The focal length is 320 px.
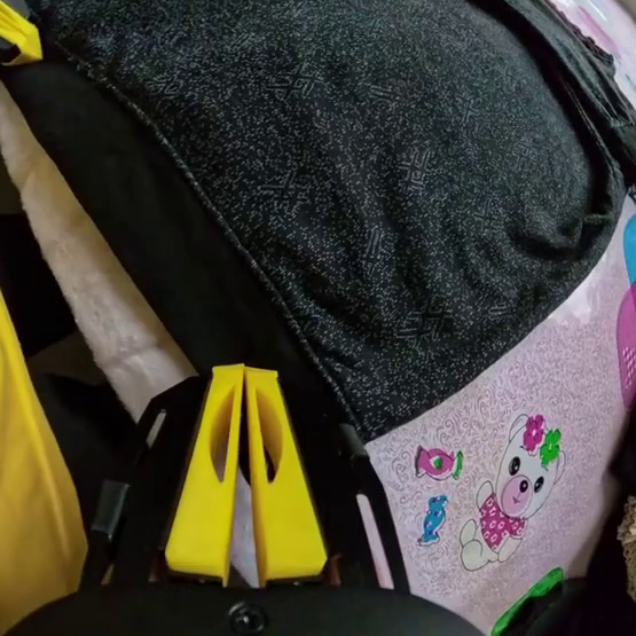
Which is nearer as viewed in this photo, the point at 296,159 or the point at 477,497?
the point at 296,159

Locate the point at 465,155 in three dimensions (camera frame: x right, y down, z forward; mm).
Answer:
(104, -111, 201)

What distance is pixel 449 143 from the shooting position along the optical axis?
197 mm

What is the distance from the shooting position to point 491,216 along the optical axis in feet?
0.669

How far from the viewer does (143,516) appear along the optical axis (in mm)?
53

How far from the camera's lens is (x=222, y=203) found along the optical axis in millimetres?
159

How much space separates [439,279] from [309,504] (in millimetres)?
153

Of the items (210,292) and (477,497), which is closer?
(210,292)

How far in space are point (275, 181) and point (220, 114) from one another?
0.049m

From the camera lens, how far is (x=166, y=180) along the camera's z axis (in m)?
0.152

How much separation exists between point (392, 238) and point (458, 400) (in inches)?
4.30

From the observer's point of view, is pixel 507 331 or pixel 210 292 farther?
pixel 507 331

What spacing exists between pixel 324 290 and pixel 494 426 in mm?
155

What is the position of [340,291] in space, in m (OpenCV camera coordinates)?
(0.012, -0.014, 0.171)

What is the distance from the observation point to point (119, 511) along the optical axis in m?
0.052

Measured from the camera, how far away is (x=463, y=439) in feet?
0.654

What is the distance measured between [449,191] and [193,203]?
0.155 metres

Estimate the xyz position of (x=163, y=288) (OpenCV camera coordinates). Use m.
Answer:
(-0.077, -0.017, 0.151)

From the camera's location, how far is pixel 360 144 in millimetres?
179

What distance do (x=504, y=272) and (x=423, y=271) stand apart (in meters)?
0.070

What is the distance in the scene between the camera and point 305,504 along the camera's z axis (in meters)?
0.065
